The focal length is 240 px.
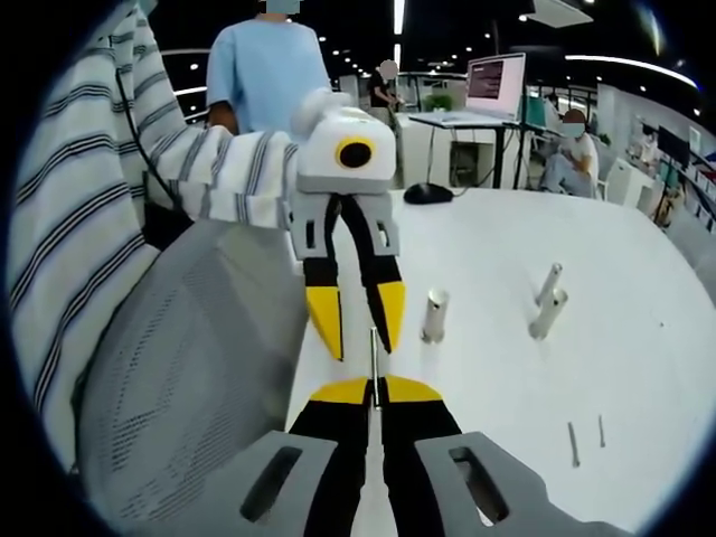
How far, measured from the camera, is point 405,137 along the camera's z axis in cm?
172.8

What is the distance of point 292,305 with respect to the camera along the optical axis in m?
0.291

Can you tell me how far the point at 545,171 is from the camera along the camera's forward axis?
61.25 inches

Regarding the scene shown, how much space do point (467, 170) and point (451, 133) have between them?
682 mm

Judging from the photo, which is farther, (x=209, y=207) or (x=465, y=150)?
(x=465, y=150)

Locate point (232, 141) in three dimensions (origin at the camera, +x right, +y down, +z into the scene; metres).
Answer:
(-0.156, -0.148, 0.204)

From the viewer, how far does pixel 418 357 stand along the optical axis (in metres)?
0.227

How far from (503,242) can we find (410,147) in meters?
1.746

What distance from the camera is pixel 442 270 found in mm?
322

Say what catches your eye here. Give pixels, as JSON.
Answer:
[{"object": "cotter pin", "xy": [373, 352]}]

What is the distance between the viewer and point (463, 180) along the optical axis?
7.325 feet

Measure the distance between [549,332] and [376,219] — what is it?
0.789 ft

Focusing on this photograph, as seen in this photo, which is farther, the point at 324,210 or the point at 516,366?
the point at 516,366

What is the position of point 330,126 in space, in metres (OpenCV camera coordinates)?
(-0.026, -0.096, 0.134)

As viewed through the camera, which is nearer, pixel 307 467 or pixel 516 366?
pixel 307 467

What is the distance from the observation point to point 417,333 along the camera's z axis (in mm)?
249

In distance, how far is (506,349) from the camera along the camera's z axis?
215 mm

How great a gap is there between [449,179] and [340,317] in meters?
1.977
